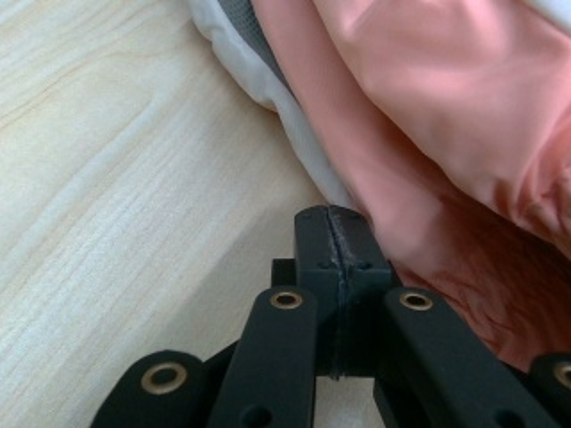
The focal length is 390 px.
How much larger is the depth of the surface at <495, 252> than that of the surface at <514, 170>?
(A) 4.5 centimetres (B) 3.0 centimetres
B
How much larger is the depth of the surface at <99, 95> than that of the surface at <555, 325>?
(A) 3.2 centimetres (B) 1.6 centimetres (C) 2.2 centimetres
A
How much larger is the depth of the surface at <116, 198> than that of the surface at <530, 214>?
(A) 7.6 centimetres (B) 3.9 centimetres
B
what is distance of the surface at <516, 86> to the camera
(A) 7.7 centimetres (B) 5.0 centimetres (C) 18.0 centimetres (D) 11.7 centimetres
A
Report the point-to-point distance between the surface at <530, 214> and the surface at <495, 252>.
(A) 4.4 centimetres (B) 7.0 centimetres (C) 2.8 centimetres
C
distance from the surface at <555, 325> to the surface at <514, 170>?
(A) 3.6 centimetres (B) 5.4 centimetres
B
